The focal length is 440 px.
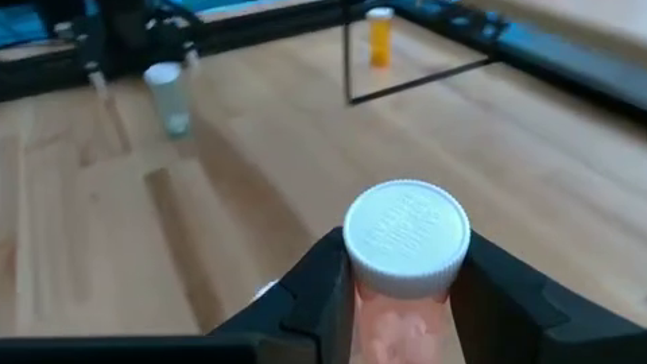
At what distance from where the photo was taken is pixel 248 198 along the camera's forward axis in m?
0.343

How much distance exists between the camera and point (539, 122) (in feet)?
1.318

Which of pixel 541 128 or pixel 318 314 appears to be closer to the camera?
pixel 318 314

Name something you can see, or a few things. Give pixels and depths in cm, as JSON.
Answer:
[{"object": "teal-green bottle", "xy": [167, 97], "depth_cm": 40.1}, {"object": "held pink bottle", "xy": [405, 279], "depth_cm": 8.2}]

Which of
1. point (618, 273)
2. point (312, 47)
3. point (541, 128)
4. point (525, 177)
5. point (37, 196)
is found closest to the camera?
point (618, 273)

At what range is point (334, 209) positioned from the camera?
1.068ft

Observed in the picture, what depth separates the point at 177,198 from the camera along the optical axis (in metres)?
0.349

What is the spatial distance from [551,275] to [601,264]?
0.036 m

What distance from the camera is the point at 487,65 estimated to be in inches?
20.10

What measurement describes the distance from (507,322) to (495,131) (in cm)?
35.9

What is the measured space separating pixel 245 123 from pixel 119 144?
0.116 meters

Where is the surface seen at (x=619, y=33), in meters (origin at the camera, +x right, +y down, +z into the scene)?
(0.132, -0.067, 0.180)

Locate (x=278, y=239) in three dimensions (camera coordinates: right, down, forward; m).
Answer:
(-0.030, 0.039, 0.306)

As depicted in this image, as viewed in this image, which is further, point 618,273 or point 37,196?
point 37,196

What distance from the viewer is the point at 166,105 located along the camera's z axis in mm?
407

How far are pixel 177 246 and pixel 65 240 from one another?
81 mm

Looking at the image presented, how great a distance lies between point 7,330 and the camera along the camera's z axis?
0.265 meters

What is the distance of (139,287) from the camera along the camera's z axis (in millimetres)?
282
